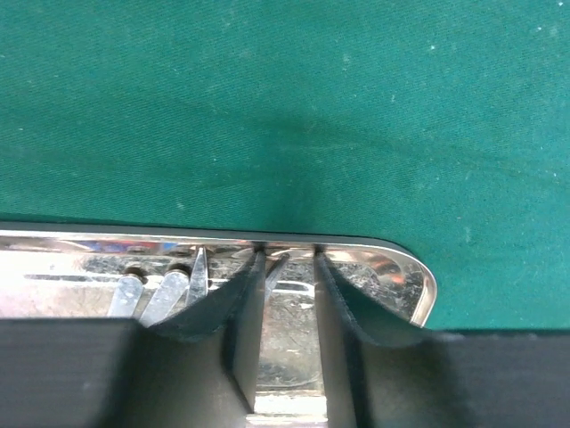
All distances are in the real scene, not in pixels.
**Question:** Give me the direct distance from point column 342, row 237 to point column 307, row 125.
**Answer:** Around 4.9 cm.

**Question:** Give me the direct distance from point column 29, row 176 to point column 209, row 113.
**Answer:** Around 7.1 cm.

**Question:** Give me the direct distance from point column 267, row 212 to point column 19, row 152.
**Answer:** Around 8.8 cm.

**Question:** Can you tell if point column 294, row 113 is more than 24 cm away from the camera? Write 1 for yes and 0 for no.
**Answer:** 0

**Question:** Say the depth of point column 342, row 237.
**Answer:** 14.1 cm from the camera.

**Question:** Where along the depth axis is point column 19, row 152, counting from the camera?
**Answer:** 11.8 cm, roughly.

